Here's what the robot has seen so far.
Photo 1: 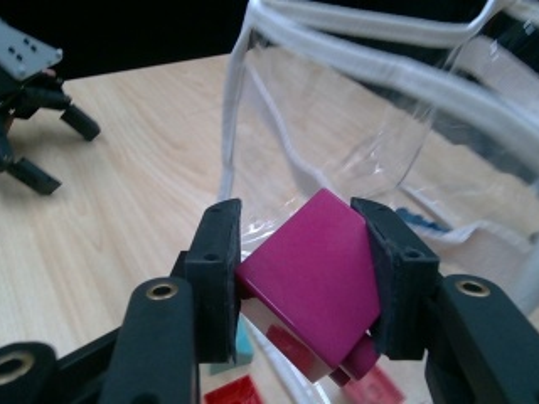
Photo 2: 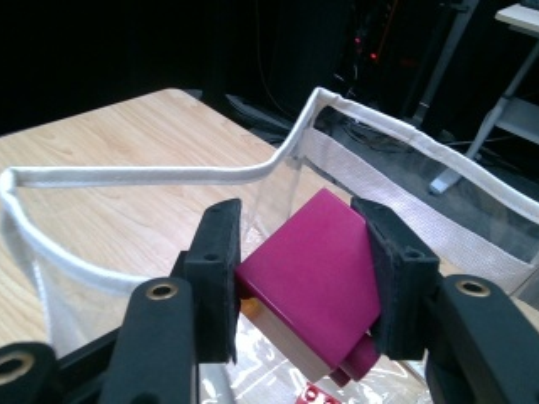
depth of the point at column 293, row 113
67.4 in
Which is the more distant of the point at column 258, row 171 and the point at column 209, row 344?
the point at column 258, row 171
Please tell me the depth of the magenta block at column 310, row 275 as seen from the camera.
3.4 in
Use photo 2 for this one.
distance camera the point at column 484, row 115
71.7 in
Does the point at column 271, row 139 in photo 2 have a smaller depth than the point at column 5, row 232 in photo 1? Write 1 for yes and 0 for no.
0
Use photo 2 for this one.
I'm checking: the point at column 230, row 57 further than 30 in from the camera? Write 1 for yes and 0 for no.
1
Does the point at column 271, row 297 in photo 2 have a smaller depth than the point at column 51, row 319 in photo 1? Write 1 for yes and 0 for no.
1
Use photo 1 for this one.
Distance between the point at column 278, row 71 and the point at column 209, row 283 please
5.6 in
